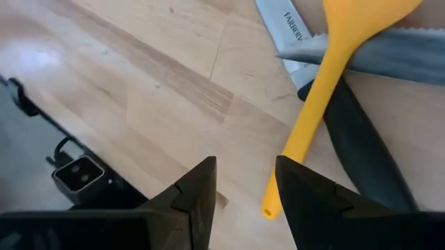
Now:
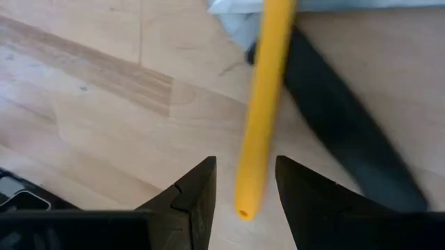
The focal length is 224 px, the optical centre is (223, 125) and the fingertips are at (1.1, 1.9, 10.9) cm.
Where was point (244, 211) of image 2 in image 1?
[268, 211]
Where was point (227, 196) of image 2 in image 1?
[255, 197]
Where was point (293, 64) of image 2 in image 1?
[335, 107]
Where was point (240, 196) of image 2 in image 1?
[267, 197]
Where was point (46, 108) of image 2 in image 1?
[121, 95]
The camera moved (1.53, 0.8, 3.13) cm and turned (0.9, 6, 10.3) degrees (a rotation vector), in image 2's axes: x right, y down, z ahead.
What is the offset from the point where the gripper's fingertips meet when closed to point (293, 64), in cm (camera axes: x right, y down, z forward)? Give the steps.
Same point in image 1: (335, 107)
Lens distortion: small
Corrected for the turn = (335, 107) rotated by (-0.9, -6, -10.3) degrees = (303, 94)
Shift in y = 94 - 64 = 30 px
Pixels from centre = 94 - 125 = -31 px
Depth = (focal length * move down - pixels from centre * move ahead) / shift = (224 * 0.8 - (-31) * 3.13) / 30 = (179.2 - (-97.03)) / 30 = 276.23 / 30 = 9.2 cm
Right of the camera = (x - centre x) * depth / focal length = (293 - 223) * 9.2 / 224 = 2.9 cm
Down from the camera = (y - centre y) * depth / focal length = (64 - 125) * 9.2 / 224 = -2.5 cm
Offset = (right, down, depth) - fingertips = (2.9, -2.5, 9.2) - (1.1, 1.9, 10.9) = (1.8, -4.4, -1.7) cm
Between the fingers? no
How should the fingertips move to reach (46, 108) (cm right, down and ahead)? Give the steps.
Same point in image 1: (121, 95)
Lens distortion: small
Corrected for the turn = (121, 95) rotated by (-0.9, -6, -10.3) degrees = (88, 119)
Shift in x = 88 - 46 = 42 px
Pixels from centre = 88 - 223 = -135 px
Depth = (focal length * move right - pixels from centre * move ahead) / shift = (224 * 1.53 - (-135) * 3.13) / 42 = (342.72 - (-422.55)) / 42 = 765.27 / 42 = 18.2 cm
Right of the camera ≈ -14.7 cm
Down from the camera ≈ -1.4 cm
Offset = (right, down, depth) - fingertips = (-14.7, -1.4, 18.2) - (1.1, 1.9, 10.9) = (-15.8, -3.3, 7.3) cm
Between the fingers? no
